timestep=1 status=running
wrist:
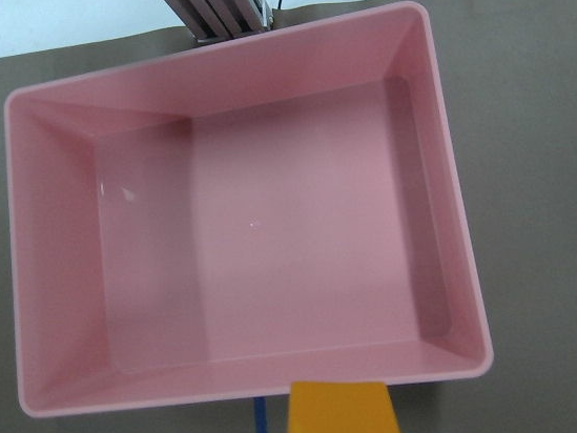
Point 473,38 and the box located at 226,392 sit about 343 mm from each other.
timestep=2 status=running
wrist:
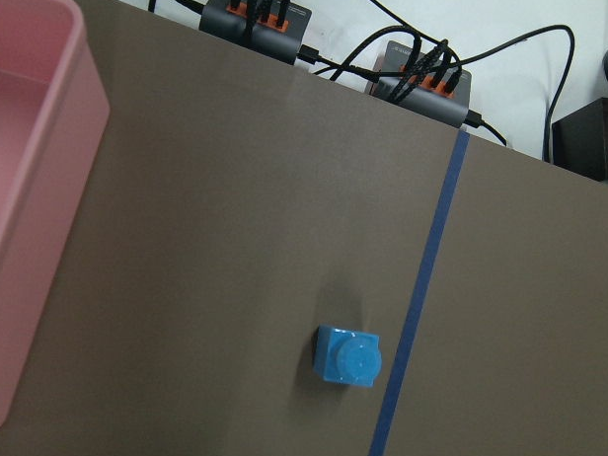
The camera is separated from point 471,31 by 500 mm.
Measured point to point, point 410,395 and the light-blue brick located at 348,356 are 85 mm apart.
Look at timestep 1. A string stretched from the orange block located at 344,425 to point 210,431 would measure 321 mm.
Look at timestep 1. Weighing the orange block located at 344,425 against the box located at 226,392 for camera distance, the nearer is the orange block.
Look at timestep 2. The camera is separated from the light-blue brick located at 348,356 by 265 mm.
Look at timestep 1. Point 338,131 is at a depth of 423 mm.
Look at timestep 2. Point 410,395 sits 320 mm from the camera.
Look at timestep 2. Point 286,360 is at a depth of 310 mm.
